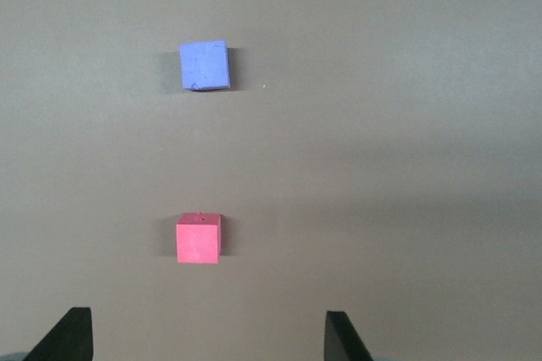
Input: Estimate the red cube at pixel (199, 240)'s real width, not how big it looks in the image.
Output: 65mm
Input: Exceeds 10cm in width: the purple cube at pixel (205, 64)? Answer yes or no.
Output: no
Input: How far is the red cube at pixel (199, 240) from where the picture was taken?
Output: 573mm
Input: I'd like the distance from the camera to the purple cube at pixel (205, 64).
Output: 525mm
